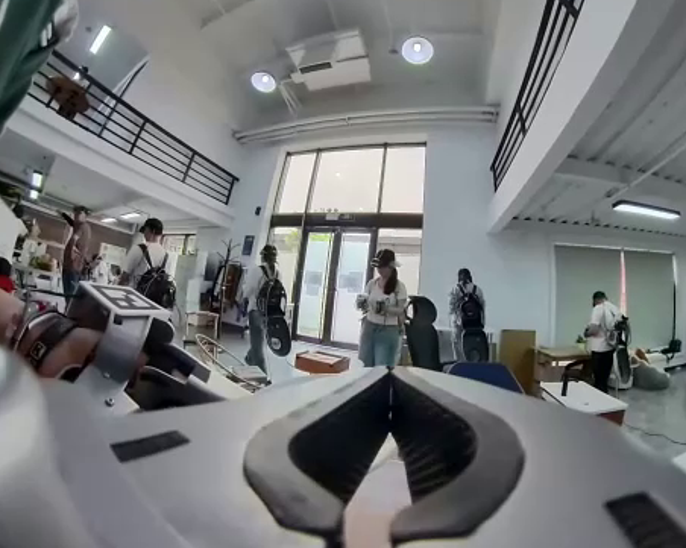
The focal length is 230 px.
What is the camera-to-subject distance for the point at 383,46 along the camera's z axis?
10.013 ft

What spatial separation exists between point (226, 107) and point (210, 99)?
19.10 inches

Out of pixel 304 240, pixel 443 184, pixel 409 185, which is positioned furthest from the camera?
pixel 304 240

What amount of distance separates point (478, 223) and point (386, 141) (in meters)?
2.682

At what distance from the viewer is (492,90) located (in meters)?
2.670

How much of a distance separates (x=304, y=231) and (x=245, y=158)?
110.83 inches

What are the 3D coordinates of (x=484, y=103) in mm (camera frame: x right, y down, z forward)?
(2543, -3234, 3087)

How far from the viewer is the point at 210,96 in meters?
4.182

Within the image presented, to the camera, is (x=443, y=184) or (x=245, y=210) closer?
(x=443, y=184)

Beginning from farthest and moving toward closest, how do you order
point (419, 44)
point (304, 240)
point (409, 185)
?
point (304, 240), point (409, 185), point (419, 44)

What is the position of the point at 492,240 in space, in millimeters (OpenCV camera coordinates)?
(2456, -532, 3236)

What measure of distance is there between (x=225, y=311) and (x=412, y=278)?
3.786 m

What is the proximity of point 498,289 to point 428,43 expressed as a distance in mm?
4096

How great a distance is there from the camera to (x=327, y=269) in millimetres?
4602

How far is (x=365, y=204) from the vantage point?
4.471 m

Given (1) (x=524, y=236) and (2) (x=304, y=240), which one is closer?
(1) (x=524, y=236)

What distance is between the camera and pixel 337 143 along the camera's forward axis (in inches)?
186.00

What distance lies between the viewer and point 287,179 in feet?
17.275

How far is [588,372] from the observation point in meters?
1.930

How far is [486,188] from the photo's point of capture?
10.963 feet

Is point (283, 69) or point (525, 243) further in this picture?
point (283, 69)

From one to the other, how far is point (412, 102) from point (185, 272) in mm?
6188

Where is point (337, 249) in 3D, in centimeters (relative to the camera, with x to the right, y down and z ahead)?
(-11.3, -47.9, 459.1)
